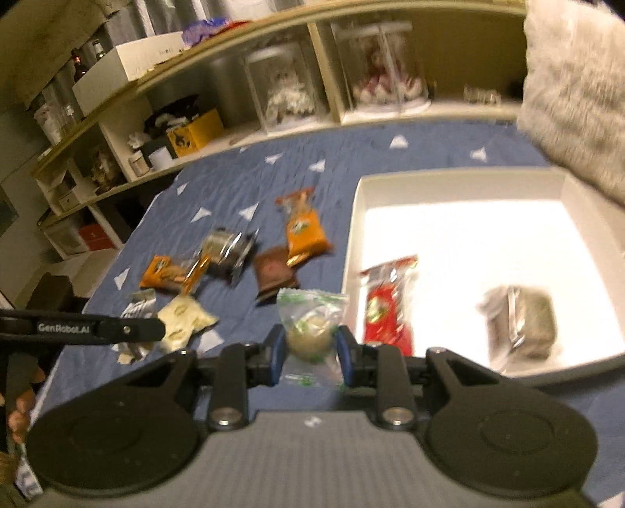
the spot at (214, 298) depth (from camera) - 37.0 cm
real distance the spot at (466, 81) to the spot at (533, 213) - 57.6 cm
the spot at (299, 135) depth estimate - 62.5 cm
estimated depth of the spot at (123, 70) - 49.2 cm
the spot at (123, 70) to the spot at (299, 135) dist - 50.7 cm
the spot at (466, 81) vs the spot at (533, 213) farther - the spot at (466, 81)
